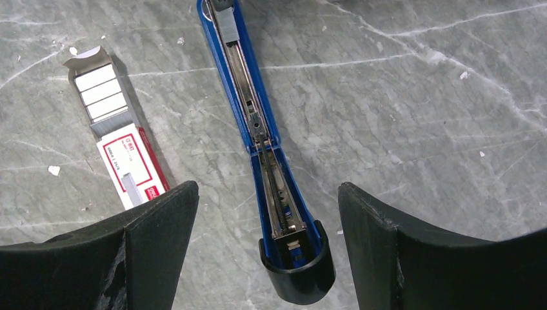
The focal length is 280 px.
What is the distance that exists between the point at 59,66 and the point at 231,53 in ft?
0.522

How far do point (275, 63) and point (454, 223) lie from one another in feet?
0.743

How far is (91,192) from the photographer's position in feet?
0.813

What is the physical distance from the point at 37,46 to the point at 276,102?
0.712 feet

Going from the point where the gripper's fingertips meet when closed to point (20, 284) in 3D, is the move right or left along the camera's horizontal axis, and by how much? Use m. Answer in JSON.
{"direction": "left", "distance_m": 0.042}

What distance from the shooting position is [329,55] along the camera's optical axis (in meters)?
0.258

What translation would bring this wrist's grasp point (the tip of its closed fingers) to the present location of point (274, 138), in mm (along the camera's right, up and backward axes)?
(3, 31, -74)

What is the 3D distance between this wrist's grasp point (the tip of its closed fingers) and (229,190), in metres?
0.112

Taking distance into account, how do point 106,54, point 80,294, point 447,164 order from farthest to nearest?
point 447,164
point 106,54
point 80,294

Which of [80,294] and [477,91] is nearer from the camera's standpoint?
[80,294]

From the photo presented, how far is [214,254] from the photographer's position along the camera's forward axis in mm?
254

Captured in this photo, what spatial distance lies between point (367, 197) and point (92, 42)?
269 mm

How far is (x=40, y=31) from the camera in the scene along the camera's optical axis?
0.805ft

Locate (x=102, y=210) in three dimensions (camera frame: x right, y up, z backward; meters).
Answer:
(-0.158, -0.051, -0.248)

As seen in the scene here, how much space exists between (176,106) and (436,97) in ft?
0.793

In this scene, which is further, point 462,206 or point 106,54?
point 462,206

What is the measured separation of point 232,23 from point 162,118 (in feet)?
0.339

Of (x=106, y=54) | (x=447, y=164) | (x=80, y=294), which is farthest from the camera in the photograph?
(x=447, y=164)

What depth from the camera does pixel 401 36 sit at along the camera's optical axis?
0.856 ft

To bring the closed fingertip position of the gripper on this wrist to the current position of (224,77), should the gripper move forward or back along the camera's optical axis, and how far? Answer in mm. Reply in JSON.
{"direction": "forward", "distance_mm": 84}

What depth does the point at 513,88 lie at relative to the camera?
0.873ft

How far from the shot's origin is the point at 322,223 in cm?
26.0

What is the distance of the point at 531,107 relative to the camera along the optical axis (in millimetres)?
267

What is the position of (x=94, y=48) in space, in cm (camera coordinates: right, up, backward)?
(-16.4, 9.4, -24.7)

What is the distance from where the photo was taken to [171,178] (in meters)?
0.251

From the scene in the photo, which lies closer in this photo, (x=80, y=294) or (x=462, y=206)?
(x=80, y=294)

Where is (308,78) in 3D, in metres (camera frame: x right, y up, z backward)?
(0.028, 0.069, -0.257)
